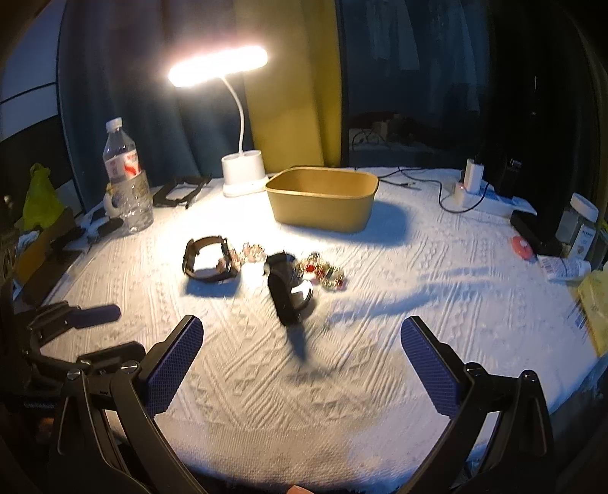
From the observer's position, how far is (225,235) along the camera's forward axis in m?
0.339

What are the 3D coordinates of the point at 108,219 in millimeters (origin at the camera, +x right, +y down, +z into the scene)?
(-454, -74, 400)

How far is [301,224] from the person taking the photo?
330mm

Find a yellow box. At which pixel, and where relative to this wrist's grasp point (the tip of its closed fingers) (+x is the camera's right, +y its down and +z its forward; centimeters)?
[323,198], offset (2.5, -10.3, 15.7)

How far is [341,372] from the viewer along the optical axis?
162 millimetres

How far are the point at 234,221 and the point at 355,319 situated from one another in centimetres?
25.8

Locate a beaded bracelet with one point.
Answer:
(323, 270)

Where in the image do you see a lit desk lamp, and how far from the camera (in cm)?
(243, 170), 47.3 cm

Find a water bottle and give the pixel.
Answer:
[124, 178]

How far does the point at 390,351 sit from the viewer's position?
0.562ft

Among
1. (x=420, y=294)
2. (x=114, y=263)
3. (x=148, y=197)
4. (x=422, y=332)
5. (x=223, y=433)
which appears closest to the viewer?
(x=422, y=332)

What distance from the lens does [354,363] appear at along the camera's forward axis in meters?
0.167

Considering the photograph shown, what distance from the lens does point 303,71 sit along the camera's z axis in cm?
38.2

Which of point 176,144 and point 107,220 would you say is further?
point 176,144

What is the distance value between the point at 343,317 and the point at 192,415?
0.516 feet

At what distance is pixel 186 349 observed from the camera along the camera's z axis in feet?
0.284

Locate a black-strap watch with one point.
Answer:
(209, 258)

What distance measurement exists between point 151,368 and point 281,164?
0.550m

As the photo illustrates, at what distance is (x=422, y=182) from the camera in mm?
461

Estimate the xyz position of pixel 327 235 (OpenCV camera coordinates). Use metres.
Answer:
(0.034, -0.023, 0.317)

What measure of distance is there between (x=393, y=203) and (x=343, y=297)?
0.792ft

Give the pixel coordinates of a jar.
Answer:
(579, 223)

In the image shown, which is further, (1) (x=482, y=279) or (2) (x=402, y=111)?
(2) (x=402, y=111)
